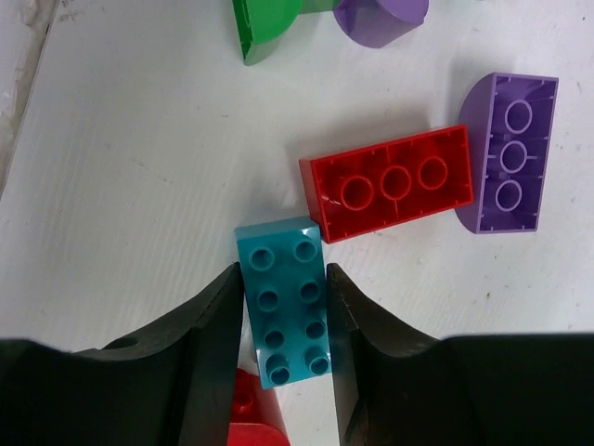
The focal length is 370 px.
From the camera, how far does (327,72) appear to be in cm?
14.7

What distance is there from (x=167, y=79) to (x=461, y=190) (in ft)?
0.395

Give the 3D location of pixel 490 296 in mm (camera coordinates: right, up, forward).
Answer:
(99, -37, 188)

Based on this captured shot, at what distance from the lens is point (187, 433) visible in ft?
0.239

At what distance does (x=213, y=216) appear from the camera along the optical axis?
147mm

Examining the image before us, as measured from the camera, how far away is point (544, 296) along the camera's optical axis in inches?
7.75

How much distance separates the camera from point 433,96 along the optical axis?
0.522 feet

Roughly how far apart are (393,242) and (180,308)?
104 millimetres

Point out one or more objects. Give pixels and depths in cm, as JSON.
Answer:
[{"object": "purple half-round plastic brick", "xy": [506, 153], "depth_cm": 15.6}, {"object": "teal rectangular plastic brick", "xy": [284, 299], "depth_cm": 14.0}, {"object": "red rectangular plastic brick", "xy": [390, 183], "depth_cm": 14.3}]

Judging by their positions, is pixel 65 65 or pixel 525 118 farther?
pixel 525 118

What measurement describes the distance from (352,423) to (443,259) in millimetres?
118

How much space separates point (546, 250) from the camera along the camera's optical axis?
7.51 inches

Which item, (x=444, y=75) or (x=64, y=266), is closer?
(x=64, y=266)

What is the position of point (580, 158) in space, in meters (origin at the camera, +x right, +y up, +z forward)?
(0.143, 0.034, 0.184)

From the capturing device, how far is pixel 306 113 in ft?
0.485

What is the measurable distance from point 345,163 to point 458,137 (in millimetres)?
47

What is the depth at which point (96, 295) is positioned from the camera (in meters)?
0.143
